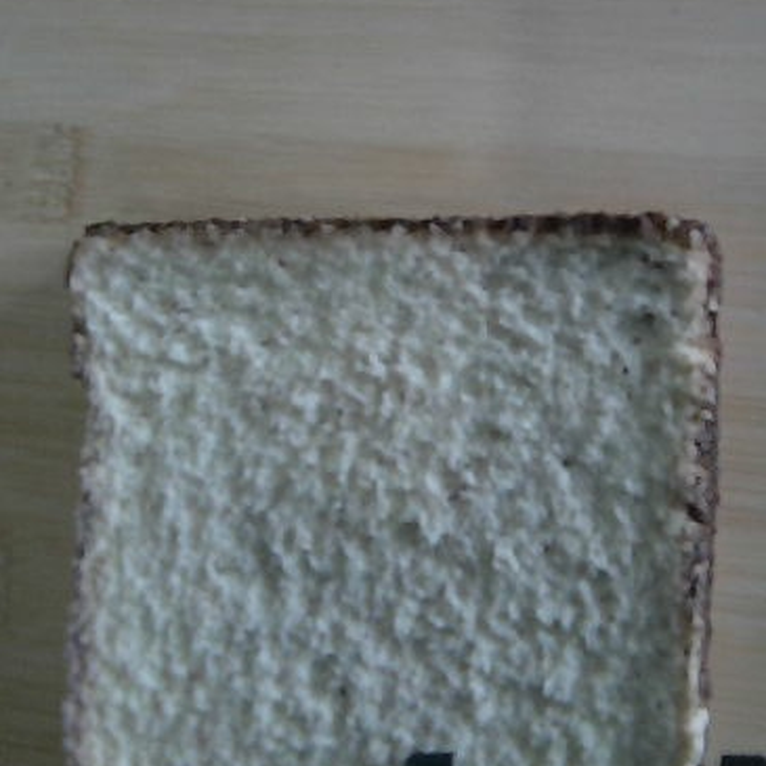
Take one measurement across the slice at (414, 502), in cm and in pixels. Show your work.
True span: about 10.5 cm
Endpoints: (82, 502), (714, 502)
Span in the image = 714 - 82 = 632 px
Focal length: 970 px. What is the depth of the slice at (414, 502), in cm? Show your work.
Depth = focal length * true span / span in the image = 970 * 10.5 / 632 = 16.1 cm
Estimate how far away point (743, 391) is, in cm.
16.2
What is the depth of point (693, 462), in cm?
15.0
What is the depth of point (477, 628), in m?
0.155
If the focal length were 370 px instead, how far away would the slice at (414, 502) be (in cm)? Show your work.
Depth = focal length * true span / span in the image = 370 * 10.5 / 632 = 6.1 cm
